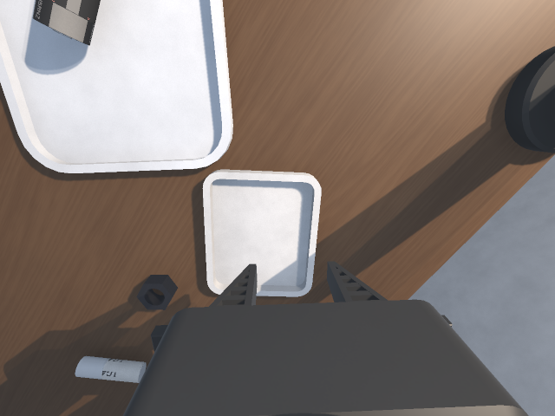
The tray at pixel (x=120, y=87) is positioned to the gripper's left.
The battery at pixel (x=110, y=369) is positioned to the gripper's left.
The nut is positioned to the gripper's left.
